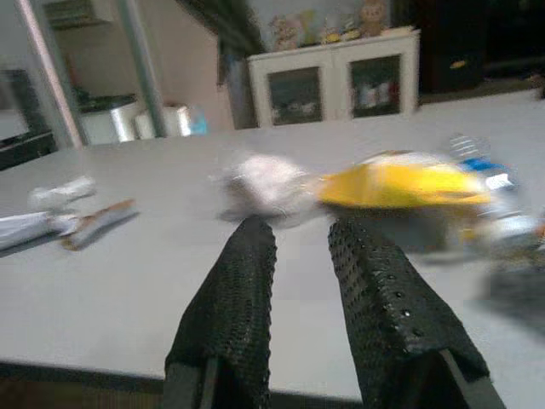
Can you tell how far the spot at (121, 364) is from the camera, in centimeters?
Around 21.2 cm.

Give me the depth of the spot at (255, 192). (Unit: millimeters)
It's 334 mm away.

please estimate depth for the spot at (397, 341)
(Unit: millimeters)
Estimated at 59 mm.

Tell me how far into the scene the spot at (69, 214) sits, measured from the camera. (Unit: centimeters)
I'd estimate 46.1 cm.

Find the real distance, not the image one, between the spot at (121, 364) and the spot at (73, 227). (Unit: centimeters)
Roughly 21.7 cm in a straight line.

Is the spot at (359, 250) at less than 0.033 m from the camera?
no

